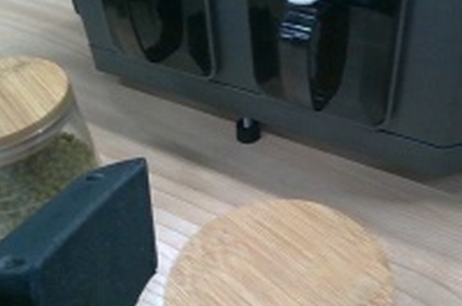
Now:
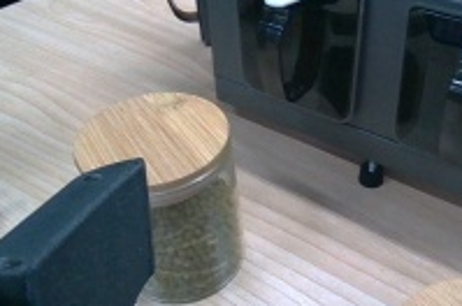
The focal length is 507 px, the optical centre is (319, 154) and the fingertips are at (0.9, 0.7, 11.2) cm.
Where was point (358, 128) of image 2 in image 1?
[223, 84]
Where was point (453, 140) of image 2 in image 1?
[293, 82]
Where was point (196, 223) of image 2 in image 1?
[52, 185]
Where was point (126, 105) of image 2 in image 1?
out of view
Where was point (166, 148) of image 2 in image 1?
out of view
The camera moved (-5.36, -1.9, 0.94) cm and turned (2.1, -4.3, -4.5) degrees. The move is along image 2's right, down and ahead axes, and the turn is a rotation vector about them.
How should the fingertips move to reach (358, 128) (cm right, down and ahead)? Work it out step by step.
Match in image 1: (223, 84)
Lens distortion: small
With the camera's turn undone = (223, 84) rotated by (-2.1, 4.3, 4.5) degrees = (267, 98)
Disparity in x = 267 - 358 = -91 px
Pixels from centre = 267 - 319 = -52 px
Depth = (focal length * move right - pixels from centre * move ahead) / disparity = (507 * (-5.36) - (-52) * 0.94) / (-91) = (-2717.52 - (-48.88)) / (-91) = -2668.64 / (-91) = 29.3 cm
Right of the camera = (x - centre x) * depth / focal length = (358 - 319) * 29.3 / 507 = 2.3 cm
Down from the camera = (y - centre y) * depth / focal length = (128 - 154) * 29.3 / 507 = -1.5 cm
From the fingertips = (right, down, depth) - fingertips = (2.3, -1.5, 29.3) - (0.9, 0.7, 11.2) = (1.4, -2.2, 18.1) cm
Is that point where the fingertips would close? no
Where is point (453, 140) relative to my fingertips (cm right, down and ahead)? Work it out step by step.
Match in image 1: (293, 82)
Lens distortion: small
With the camera's turn undone = (293, 82) rotated by (-2.1, 4.3, 4.5) degrees = (336, 101)
Disparity in x = 336 - 453 = -117 px
Pixels from centre = 336 - 319 = 17 px
Depth = (focal length * move right - pixels from centre * move ahead) / disparity = (507 * (-5.36) - 17 * 0.94) / (-117) = (-2717.52 - 15.98) / (-117) = -2733.5 / (-117) = 23.4 cm
Right of the camera = (x - centre x) * depth / focal length = (453 - 319) * 23.4 / 507 = 6.2 cm
Down from the camera = (y - centre y) * depth / focal length = (140 - 154) * 23.4 / 507 = -0.6 cm
From the fingertips = (right, down, depth) - fingertips = (6.2, -0.6, 23.4) - (0.9, 0.7, 11.2) = (5.3, -1.3, 12.2) cm
Is that point where the fingertips would close? no
